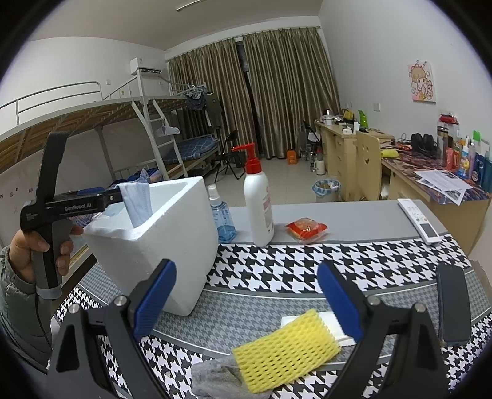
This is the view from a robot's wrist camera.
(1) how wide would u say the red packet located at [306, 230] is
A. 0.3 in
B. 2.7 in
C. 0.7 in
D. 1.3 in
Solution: B. 2.7 in
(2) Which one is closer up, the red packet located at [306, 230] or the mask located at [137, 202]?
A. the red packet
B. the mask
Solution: B. the mask
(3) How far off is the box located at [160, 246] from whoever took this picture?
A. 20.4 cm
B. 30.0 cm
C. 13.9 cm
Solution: A. 20.4 cm
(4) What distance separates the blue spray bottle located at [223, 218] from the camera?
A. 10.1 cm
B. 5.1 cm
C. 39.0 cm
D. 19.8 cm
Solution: C. 39.0 cm
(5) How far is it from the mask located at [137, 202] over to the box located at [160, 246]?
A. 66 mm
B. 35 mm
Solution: A. 66 mm
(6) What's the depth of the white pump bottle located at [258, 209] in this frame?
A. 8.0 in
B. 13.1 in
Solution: B. 13.1 in
